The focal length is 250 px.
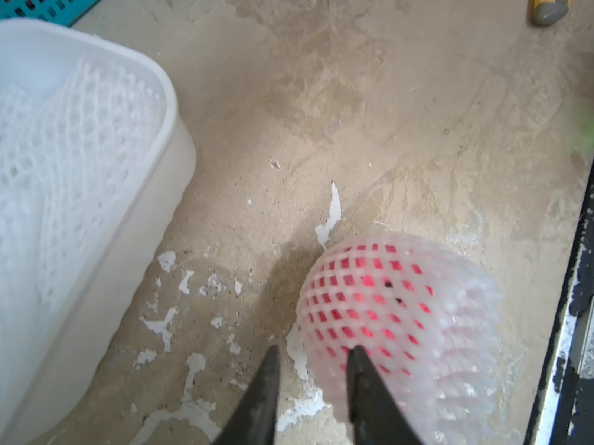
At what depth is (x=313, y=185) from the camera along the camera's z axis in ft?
0.700

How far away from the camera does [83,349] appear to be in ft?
0.502

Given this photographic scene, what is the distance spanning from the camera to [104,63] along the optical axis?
18.0 centimetres

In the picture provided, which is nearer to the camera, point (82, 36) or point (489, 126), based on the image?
point (82, 36)

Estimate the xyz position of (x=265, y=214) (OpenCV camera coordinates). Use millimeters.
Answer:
(-25, -7, 208)

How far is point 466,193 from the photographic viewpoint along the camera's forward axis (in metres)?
0.207

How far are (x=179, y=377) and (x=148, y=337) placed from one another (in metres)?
0.035

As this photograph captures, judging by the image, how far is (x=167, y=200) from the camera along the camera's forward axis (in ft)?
0.611

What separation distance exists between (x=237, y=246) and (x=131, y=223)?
7.2 cm

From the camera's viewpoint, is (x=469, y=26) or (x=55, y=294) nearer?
(x=55, y=294)

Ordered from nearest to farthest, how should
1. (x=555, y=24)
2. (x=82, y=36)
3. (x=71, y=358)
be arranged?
1. (x=71, y=358)
2. (x=82, y=36)
3. (x=555, y=24)

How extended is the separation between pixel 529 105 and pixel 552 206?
0.101m

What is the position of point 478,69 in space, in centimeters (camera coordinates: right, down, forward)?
(18.9, -14.9, 24.3)

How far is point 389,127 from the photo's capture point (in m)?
0.227

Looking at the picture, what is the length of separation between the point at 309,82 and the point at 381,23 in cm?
10.9

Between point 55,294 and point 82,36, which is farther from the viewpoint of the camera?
point 82,36

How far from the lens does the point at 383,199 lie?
20.8 cm

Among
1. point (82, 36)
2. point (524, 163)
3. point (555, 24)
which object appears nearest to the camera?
point (82, 36)

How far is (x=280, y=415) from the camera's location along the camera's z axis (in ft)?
0.558

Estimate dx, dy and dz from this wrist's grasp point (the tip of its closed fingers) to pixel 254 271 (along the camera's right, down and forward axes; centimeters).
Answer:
(-3.9, -1.4, 10.0)

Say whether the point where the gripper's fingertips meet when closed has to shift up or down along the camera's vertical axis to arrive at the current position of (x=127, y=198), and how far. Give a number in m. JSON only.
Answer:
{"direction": "up", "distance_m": 0.062}

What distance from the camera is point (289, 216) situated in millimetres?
207

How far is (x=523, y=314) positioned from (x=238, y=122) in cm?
27.9

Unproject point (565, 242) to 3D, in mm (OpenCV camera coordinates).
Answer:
(227, 16, 194)

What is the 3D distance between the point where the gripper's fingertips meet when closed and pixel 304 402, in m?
0.100

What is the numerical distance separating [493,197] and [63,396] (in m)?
0.329

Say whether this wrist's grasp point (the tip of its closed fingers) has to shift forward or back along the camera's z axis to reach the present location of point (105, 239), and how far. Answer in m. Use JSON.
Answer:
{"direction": "forward", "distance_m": 0.042}
